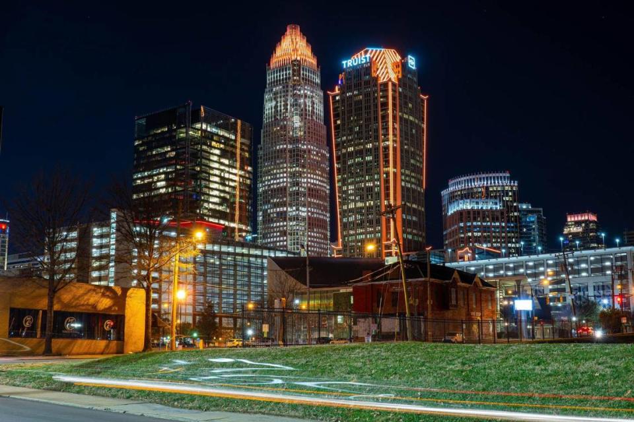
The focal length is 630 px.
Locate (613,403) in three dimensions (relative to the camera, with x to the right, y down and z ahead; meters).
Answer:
(6.05, 3.93, 12.81)

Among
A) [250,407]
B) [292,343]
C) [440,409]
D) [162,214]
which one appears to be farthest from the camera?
[162,214]

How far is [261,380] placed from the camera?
19.1 metres

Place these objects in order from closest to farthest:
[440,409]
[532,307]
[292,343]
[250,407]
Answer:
1. [440,409]
2. [250,407]
3. [292,343]
4. [532,307]

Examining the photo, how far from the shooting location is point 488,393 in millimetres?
14547

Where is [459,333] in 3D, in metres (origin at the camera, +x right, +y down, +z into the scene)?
(14.32, 12.27, 62.81)

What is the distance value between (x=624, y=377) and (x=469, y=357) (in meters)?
4.88

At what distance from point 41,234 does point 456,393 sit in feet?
136

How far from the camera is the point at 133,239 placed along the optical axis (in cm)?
4325

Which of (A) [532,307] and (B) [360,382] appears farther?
(A) [532,307]

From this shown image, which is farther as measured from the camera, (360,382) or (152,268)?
(152,268)

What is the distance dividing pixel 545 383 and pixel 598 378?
121 cm

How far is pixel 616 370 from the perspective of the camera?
49.0ft

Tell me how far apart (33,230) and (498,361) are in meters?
40.4

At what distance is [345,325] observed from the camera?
156ft

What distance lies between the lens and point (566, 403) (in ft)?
42.9

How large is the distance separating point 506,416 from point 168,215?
37.4m

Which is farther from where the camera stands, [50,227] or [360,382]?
[50,227]

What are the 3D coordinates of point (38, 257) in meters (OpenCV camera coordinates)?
(-21.93, 3.67, 49.41)

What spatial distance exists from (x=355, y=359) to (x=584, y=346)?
7077 millimetres

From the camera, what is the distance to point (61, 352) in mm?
46219

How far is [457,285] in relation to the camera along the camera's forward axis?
73875 mm

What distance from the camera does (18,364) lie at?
3041 cm
